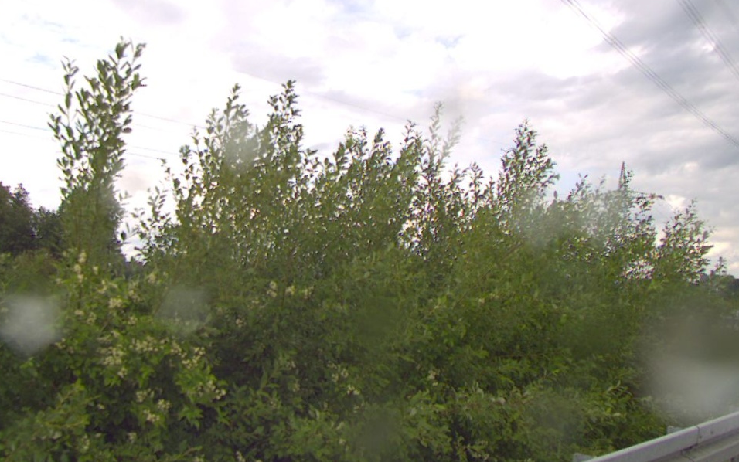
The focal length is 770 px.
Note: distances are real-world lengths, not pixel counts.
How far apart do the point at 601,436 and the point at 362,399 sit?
13.1ft

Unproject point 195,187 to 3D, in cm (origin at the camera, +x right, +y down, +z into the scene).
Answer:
(-117, -29, 510)

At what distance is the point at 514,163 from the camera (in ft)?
27.0

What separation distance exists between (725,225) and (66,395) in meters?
8.63

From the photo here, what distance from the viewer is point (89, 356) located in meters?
4.49

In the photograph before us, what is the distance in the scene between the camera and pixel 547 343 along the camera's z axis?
748 cm

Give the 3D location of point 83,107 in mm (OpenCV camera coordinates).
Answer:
(-1549, -661, 4046)

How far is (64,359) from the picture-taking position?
4.03m

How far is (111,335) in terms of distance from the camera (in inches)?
152

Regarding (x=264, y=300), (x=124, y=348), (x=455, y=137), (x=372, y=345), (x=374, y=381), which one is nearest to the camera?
(x=124, y=348)

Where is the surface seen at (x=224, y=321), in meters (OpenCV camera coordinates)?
(-1.01, 0.61, 5.29)

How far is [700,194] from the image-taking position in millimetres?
10664

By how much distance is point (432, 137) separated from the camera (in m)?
8.56

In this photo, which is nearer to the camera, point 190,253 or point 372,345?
point 190,253

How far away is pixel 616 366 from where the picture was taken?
32.3 ft

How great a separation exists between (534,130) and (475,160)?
1423mm

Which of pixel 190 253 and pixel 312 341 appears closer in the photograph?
pixel 190 253

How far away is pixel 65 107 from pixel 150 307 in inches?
48.0

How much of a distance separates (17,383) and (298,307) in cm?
185

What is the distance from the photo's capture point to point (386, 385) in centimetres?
623

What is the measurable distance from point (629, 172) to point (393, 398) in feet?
22.7

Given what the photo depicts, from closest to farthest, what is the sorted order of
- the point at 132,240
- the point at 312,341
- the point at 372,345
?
the point at 132,240 < the point at 312,341 < the point at 372,345

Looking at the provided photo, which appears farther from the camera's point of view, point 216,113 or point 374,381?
point 374,381
